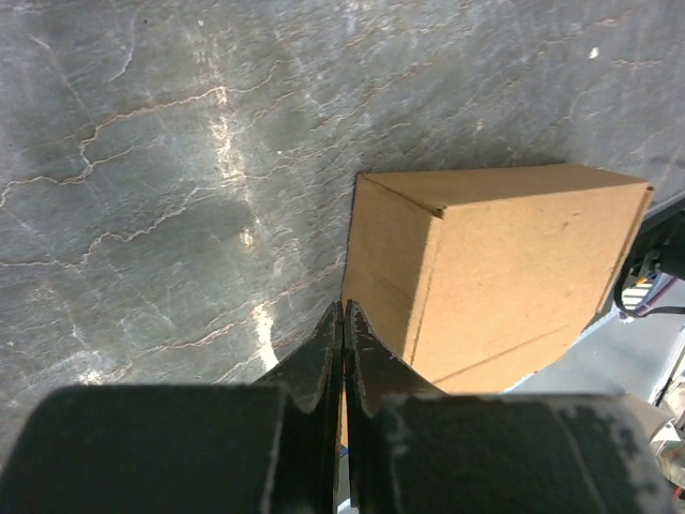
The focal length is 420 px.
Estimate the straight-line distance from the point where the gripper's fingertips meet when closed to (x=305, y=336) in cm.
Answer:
6.8

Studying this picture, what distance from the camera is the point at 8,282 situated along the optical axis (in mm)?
129

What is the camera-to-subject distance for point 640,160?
34.4 cm

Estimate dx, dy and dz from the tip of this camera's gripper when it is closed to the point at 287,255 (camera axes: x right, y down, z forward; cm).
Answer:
(-2.5, -2.1, 3.5)

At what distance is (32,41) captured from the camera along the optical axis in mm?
109

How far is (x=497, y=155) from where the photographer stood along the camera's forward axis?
0.236m

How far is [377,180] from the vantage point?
180mm

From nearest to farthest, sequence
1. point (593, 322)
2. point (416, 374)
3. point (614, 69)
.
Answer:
point (416, 374) → point (614, 69) → point (593, 322)

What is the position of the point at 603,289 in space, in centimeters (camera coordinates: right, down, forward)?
(16.6, 2.1, 27.2)

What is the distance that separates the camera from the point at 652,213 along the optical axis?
41.0 centimetres

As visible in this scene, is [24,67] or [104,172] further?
[104,172]

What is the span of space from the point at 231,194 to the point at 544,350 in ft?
0.690

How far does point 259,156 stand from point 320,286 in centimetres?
7.1

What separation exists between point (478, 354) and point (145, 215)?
0.166 m

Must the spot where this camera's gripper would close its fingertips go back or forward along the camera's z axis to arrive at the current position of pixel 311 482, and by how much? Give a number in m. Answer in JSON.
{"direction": "back", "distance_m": 0.092}

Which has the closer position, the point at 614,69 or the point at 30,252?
the point at 30,252

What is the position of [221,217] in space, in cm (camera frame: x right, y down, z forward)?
(-4.9, -1.5, 15.9)

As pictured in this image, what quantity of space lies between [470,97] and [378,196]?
0.255 feet

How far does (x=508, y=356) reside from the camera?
23.4 centimetres

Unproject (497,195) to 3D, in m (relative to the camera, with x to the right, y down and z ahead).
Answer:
(0.062, -0.026, 0.175)

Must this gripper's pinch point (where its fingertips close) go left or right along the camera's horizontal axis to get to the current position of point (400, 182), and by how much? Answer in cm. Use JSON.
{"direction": "right", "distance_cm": 2.4}

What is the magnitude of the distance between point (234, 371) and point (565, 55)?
0.244 m

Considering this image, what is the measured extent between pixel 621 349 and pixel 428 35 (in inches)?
20.90

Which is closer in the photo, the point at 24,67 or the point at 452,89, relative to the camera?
the point at 24,67

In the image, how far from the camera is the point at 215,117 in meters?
0.143

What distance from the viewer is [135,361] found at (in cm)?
16.4

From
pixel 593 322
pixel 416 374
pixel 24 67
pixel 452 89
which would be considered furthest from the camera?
pixel 593 322
